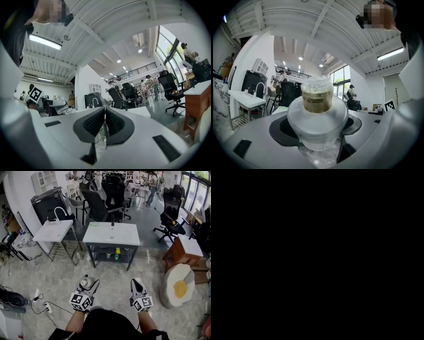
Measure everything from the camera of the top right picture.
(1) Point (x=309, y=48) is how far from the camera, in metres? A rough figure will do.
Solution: 4.97 metres
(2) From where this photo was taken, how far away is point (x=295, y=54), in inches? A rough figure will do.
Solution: 239 inches
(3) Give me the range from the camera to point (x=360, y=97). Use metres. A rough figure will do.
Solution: 2.66 metres
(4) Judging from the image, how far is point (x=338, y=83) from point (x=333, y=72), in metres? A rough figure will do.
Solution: 2.02 metres
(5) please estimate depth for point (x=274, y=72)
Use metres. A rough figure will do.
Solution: 3.26 metres
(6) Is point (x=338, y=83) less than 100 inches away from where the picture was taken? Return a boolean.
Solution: false
